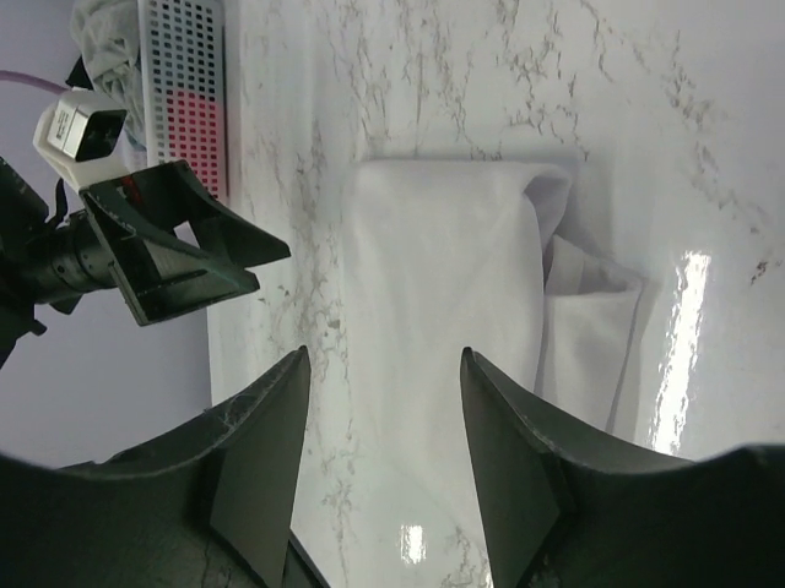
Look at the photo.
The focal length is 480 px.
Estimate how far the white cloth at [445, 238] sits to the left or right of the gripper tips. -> Best guess: 32 millimetres right.
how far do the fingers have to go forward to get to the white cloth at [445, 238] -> 108 millimetres more.
